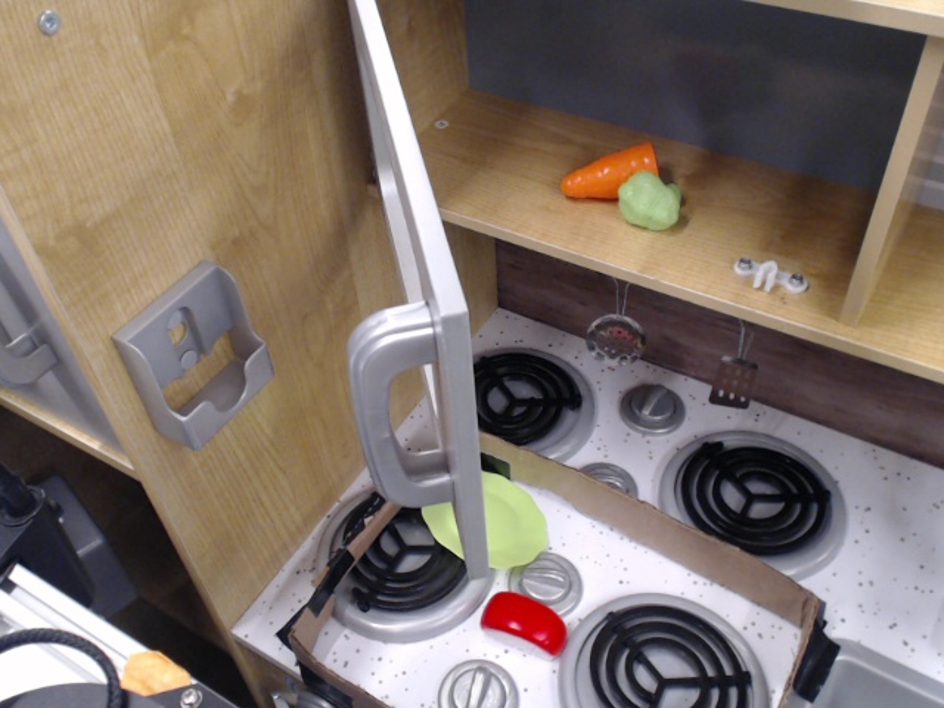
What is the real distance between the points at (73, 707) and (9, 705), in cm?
2.0
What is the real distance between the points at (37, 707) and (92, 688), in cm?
1.7
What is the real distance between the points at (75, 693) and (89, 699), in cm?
0.5
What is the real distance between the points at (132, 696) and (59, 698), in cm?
2.3
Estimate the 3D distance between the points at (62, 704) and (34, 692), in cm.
1.1
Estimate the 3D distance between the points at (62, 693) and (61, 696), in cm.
0.1
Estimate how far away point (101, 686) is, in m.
0.282
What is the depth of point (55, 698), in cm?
28.0
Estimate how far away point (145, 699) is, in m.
0.278
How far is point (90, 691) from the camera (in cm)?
28.1
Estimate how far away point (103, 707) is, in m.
0.277
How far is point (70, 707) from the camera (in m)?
0.278
